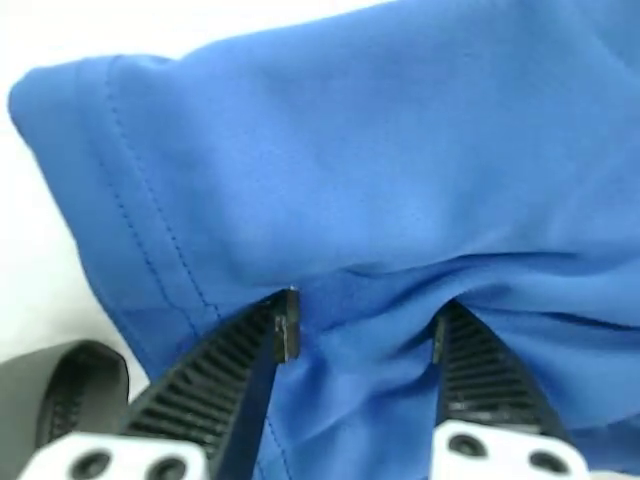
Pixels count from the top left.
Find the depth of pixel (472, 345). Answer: Close to 100 mm.
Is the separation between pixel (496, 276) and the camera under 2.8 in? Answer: no
